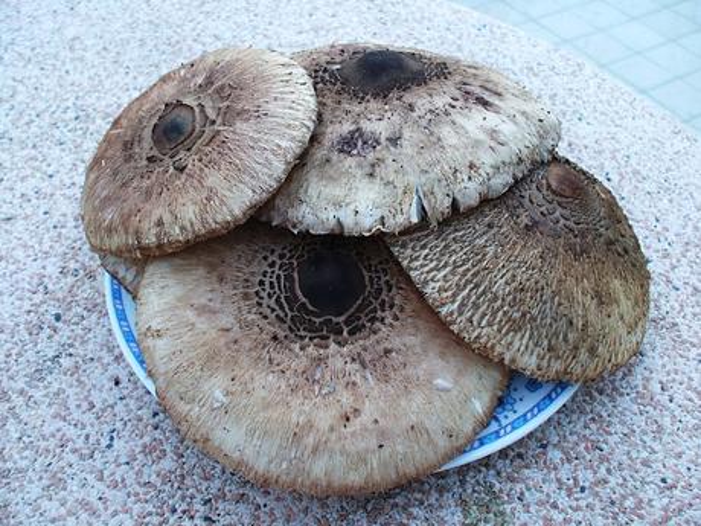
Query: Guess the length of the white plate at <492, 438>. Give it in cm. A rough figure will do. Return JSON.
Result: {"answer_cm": 21}
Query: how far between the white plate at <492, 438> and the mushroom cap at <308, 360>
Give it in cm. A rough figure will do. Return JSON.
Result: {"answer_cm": 9}
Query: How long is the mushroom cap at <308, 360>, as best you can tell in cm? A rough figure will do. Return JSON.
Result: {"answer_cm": 17}
